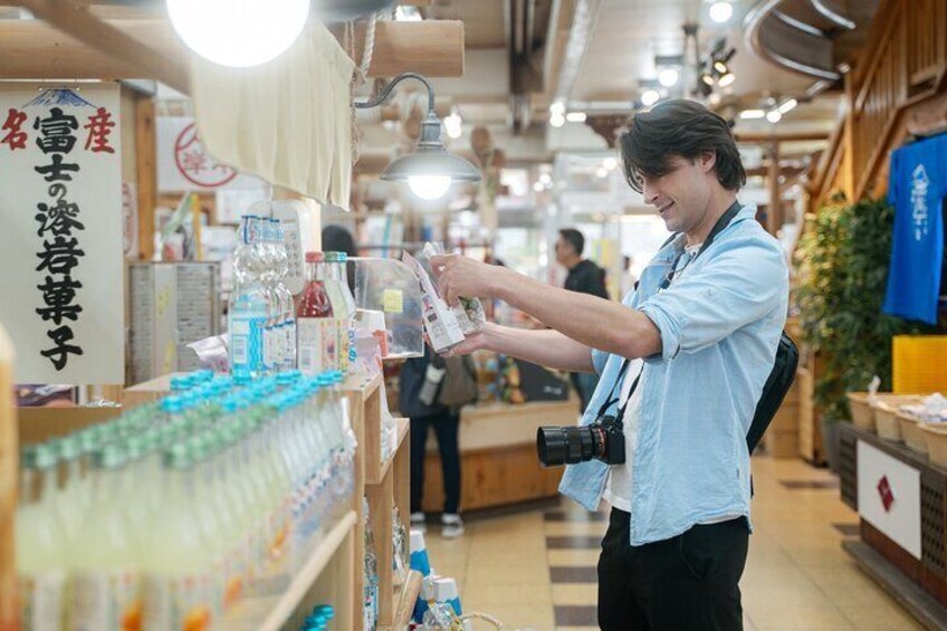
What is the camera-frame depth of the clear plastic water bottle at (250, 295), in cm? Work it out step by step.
Edges: (254, 215), (243, 376)
True size across the view: about 31.6 cm
Apparent size = sqrt((254 - 243)^2 + (376 - 215)^2) = 161 px
Focal length: about 980 px
Distance = focal length * true size / apparent size = 980 * 31.6 / 161 = 192.3 cm
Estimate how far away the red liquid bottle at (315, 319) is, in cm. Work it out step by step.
Edges: (318, 252), (317, 373)
True size across the view: about 25.0 cm
Apparent size = sqrt((318 - 317)^2 + (373 - 252)^2) = 121 px
Distance = focal length * true size / apparent size = 980 * 25.0 / 121 = 202.5 cm
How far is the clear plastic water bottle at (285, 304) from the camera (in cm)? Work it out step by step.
Edges: (281, 223), (290, 369)
True size across the view: about 30.4 cm
Apparent size = sqrt((290 - 281)^2 + (369 - 223)^2) = 146 px
Distance = focal length * true size / apparent size = 980 * 30.4 / 146 = 204.1 cm
